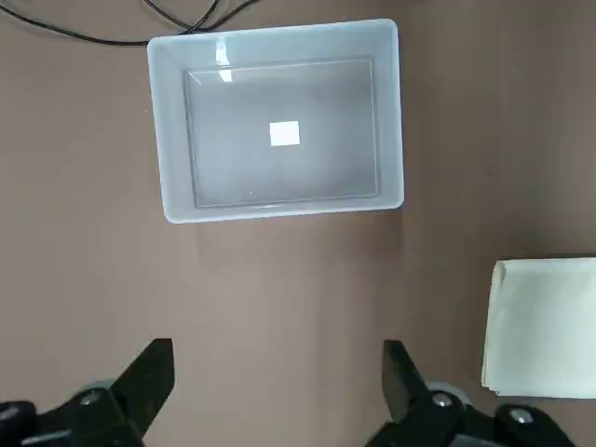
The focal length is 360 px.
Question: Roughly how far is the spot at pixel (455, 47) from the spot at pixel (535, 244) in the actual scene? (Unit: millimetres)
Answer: Measured point to point, the spot at pixel (455, 47) and the spot at pixel (535, 244) are 337 mm apart.

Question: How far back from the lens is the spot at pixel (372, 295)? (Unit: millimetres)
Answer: The distance from the camera to the spot at pixel (372, 295) is 594 mm.

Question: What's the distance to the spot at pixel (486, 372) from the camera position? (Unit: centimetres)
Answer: From the viewpoint of this photo, the spot at pixel (486, 372) is 59.7 cm away.

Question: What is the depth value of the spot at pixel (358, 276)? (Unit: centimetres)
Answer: Seen from the camera, the spot at pixel (358, 276) lies at a depth of 59.1 cm.

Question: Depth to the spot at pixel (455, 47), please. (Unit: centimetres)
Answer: Measured from the camera, the spot at pixel (455, 47) is 55.1 cm away.

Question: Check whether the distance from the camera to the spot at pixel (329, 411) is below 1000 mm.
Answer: yes

